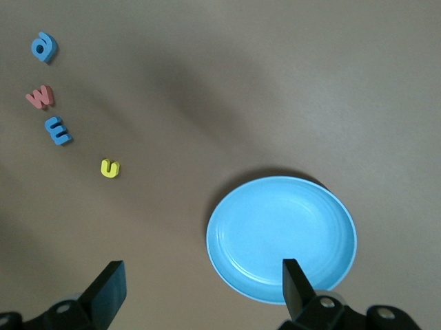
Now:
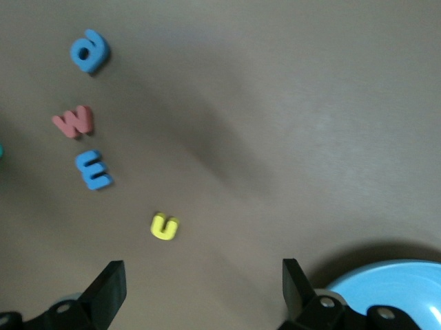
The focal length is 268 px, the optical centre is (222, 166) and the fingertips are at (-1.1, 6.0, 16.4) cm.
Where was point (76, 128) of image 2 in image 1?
[42, 102]
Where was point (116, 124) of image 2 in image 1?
[68, 97]
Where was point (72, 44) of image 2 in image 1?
[31, 42]
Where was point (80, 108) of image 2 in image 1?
[43, 87]
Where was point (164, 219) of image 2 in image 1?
[109, 162]
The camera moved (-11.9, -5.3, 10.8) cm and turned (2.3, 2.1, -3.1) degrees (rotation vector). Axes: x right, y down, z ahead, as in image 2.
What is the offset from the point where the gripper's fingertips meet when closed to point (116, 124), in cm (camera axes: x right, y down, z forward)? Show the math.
In image 1: (68, 97)
Lens distortion: small
Corrected for the turn = (68, 97) rotated by (-2.3, -2.1, 3.1) degrees = (60, 98)
Shift in x = 60 - 116 = -56 px
Pixels from centre = 60 - 222 = -162 px
Depth = (focal length × move right - pixels from centre × move ahead) / shift = (268 × (-11.9) - (-162) × 10.8) / (-56) = (-3189.2 - (-1749.6)) / (-56) = -1439.6 / (-56) = 25.7 cm
Right of the camera = (x - centre x) × depth / focal length = (116 - 222) × 25.7 / 268 = -10.2 cm
Down from the camera = (y - centre y) × depth / focal length = (124 - 166) × 25.7 / 268 = -4.0 cm
From the fingertips = (right, down, depth) - fingertips = (-10.2, -4.0, 25.7) - (-1.1, 6.0, 16.4) = (-9.1, -10.0, 9.3) cm
If I closed now, would that point be between the fingertips? no
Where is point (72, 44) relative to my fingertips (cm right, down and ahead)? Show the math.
In image 1: (31, 42)
Lens distortion: small
Corrected for the turn = (31, 42) rotated by (-2.3, -2.1, 3.1) degrees = (26, 41)
Shift in x = 26 - 72 = -46 px
Pixels from centre = 26 - 222 = -196 px
Depth = (focal length × move right - pixels from centre × move ahead) / shift = (268 × (-11.9) - (-196) × 10.8) / (-46) = (-3189.2 - (-2116.8)) / (-46) = -1072.4 / (-46) = 23.3 cm
Right of the camera ≈ -13.2 cm
Down from the camera ≈ -10.8 cm
From the fingertips = (right, down, depth) - fingertips = (-13.2, -10.8, 23.3) - (-1.1, 6.0, 16.4) = (-12.1, -16.8, 6.9) cm
If I closed now, would that point be between the fingertips? no
